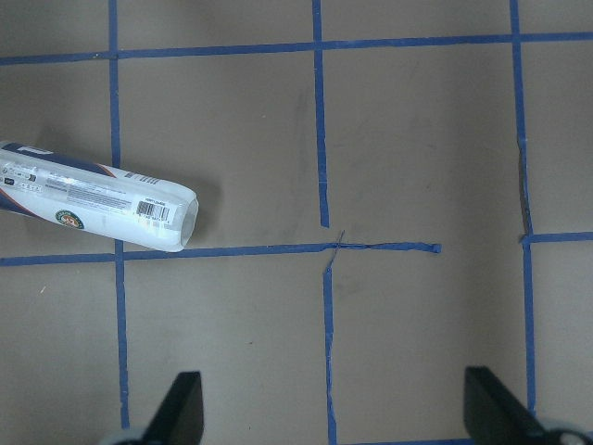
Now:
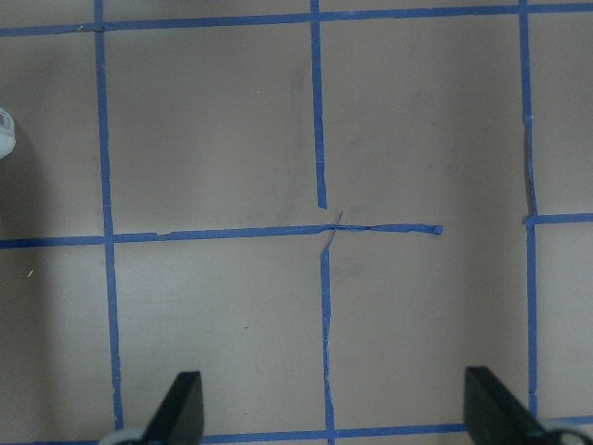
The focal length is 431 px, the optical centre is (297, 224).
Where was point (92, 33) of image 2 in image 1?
[106, 61]
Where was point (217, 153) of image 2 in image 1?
[224, 174]
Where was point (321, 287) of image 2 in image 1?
[324, 304]
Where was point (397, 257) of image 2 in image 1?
[398, 274]
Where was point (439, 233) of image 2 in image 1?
[438, 251]
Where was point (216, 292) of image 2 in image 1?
[222, 308]
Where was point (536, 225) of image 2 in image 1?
[532, 244]
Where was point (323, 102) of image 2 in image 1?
[326, 126]
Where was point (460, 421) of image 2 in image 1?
[464, 434]
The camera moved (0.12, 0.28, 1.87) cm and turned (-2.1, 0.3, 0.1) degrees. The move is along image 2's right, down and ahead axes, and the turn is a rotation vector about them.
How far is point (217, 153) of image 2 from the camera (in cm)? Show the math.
In image 1: (224, 174)
Lens distortion: small
Without the rotation = (224, 174) rotated by (2.1, -0.3, -0.1) degrees = (221, 158)
Parallax in y = 158 - 153 = 5 px, too small to triangulate
Depth ≈ 48.8 cm
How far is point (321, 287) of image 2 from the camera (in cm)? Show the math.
In image 1: (324, 304)
Lens distortion: small
Without the rotation = (324, 304) rotated by (2.1, -0.3, -0.1) degrees = (322, 288)
Parallax in x = 322 - 321 = 1 px, too small to triangulate
Depth ≈ 49.6 cm
